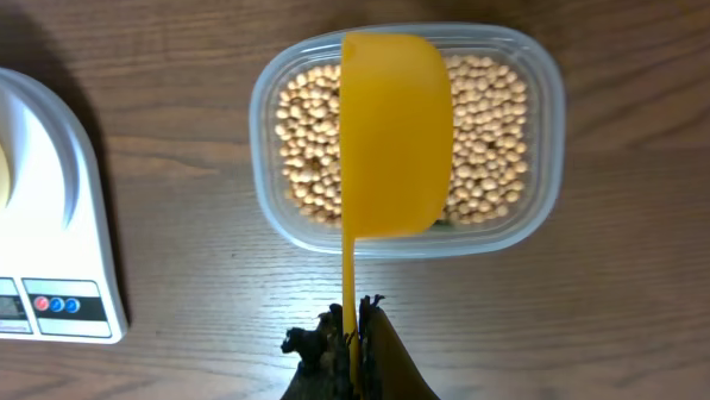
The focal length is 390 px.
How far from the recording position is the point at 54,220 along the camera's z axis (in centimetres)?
27.0

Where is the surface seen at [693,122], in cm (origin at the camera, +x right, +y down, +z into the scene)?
(21.8, -5.0, 25.3)

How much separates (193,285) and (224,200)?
0.078m

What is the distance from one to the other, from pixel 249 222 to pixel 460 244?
0.162 meters

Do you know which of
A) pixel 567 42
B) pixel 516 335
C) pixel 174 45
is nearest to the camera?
pixel 567 42

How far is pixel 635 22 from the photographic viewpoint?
0.801 ft

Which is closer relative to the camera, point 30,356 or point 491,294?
point 491,294

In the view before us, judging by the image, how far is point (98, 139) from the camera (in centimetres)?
29.1

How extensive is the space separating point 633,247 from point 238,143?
11.42 inches

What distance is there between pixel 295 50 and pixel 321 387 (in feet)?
0.557

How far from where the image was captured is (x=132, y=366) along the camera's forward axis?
33.3cm

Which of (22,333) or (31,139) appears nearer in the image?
(31,139)

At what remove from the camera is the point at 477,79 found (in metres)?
0.210

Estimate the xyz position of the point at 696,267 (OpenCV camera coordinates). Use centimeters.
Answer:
(23.6, 4.7, 27.3)

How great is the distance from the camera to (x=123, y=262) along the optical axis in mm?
311

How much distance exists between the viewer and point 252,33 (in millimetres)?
265

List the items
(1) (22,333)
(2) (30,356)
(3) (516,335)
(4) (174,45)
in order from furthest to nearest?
(2) (30,356) → (1) (22,333) → (3) (516,335) → (4) (174,45)

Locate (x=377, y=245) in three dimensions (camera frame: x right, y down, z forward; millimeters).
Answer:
(13, 26, 218)

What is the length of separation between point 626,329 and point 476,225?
0.546ft

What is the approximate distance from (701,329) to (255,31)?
379 mm

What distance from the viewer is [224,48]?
0.269 meters

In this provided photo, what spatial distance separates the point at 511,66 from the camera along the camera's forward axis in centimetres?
20.2
